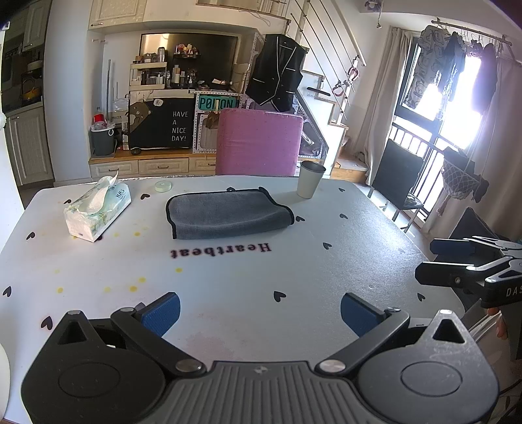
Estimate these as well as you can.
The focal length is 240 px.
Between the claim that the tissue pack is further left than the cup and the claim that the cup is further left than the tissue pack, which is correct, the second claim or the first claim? the first claim
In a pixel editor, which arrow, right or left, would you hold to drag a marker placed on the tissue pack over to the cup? right
